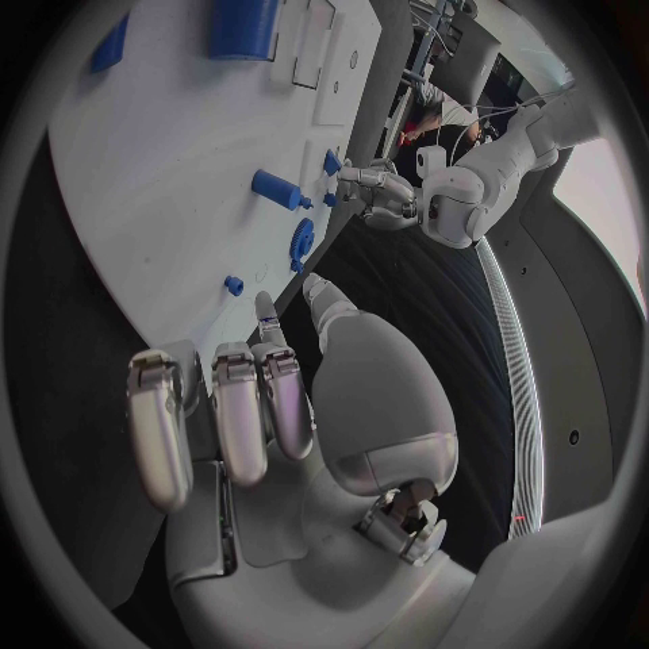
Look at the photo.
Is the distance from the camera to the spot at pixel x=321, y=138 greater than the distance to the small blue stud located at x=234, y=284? Yep.
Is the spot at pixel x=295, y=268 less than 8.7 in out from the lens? Nope.
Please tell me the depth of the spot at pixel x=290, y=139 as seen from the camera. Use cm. 14.4 cm.
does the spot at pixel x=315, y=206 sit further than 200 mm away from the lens Yep.
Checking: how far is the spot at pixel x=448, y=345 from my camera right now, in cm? 95.3 cm.
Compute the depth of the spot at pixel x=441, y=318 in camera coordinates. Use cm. 104.5 cm.
